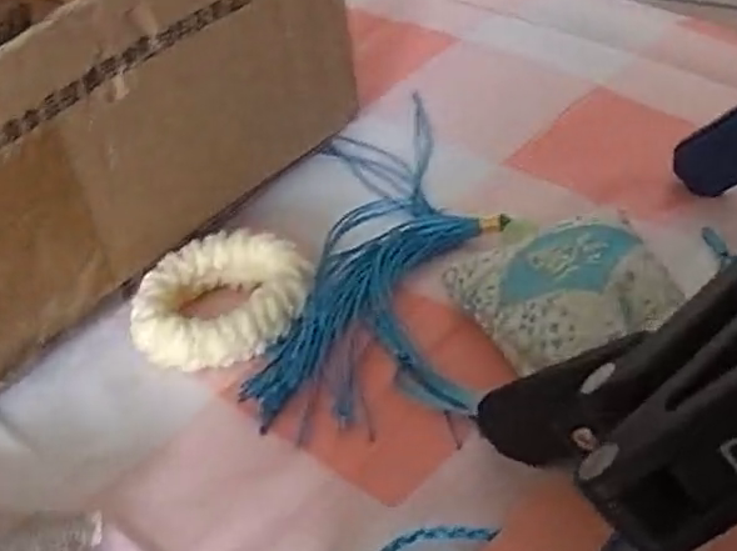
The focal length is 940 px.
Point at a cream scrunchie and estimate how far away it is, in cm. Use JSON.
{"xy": [262, 261], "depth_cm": 23.1}
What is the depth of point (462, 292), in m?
0.224
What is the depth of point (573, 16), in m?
0.332
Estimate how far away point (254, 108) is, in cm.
24.0
